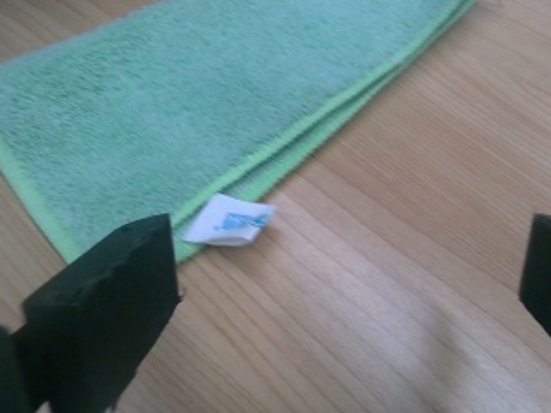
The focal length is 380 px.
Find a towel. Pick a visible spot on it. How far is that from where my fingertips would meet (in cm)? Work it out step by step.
Where the fingertips would meet: pixel (344, 228), depth ≈ 11.2 cm
Towel: pixel (166, 110), depth ≈ 16.8 cm
Ahead = object depth - fingertip depth = 16.8 - 11.2 = 5.6 cm
Right of the fingertips ≈ -7.6 cm
Down from the fingertips ≈ -4.9 cm
Straight-line distance = sqrt(ahead^2 + right^2 + down^2) = sqrt(5.6^2 + (-7.6)^2 + (-4.9)^2) = 10.6 cm
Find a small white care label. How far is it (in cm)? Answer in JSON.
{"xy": [229, 221], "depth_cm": 14.0}
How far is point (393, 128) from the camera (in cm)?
17.1
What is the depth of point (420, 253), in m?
0.142
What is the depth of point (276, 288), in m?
0.136
